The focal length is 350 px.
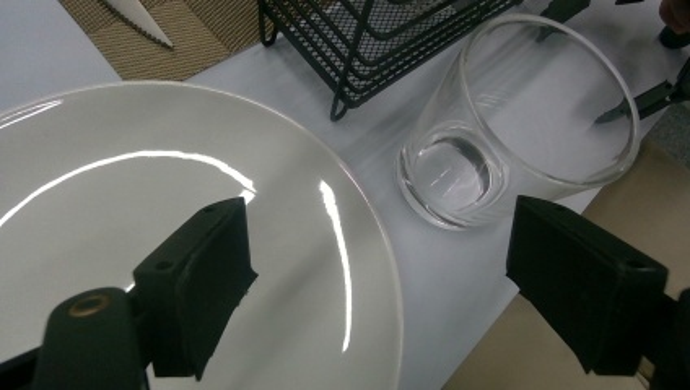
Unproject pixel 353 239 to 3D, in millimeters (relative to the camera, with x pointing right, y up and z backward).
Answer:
(4, -21, -167)

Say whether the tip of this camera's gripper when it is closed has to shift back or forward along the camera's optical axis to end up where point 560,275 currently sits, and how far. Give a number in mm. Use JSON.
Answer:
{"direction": "back", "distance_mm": 34}

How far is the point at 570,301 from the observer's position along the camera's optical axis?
7.7 centimetres

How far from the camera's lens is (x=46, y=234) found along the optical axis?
15.2 cm

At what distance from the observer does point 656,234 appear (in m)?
0.304

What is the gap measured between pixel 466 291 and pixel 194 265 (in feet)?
0.514

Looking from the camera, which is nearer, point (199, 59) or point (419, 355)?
point (419, 355)

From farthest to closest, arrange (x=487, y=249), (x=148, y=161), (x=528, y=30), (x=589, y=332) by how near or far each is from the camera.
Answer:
(x=487, y=249), (x=148, y=161), (x=528, y=30), (x=589, y=332)

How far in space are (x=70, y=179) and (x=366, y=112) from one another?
0.152 m

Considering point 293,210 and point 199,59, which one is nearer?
point 293,210

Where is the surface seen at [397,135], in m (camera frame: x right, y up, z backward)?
(0.031, 0.035, -0.210)

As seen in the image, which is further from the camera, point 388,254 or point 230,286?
point 388,254

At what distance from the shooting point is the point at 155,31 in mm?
195

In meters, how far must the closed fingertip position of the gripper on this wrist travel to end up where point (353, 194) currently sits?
0.055

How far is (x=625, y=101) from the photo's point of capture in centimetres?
14.8

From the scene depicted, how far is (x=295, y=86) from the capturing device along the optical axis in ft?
0.674

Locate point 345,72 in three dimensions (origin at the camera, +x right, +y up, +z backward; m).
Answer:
(0.000, 0.054, -0.156)

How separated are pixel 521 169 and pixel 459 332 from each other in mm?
95

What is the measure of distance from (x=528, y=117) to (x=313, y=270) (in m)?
0.147

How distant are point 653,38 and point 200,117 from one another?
358 mm

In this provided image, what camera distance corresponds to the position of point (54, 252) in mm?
151

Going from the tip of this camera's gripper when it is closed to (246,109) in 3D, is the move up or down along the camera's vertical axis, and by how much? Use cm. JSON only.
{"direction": "up", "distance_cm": 4.8}

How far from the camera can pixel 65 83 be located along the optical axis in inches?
7.03

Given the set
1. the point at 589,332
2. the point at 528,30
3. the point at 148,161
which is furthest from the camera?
the point at 148,161

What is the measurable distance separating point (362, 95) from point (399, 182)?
2.09 inches

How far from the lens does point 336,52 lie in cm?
15.6

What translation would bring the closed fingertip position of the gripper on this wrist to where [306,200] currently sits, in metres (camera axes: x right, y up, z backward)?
(-0.028, 0.005, -0.060)
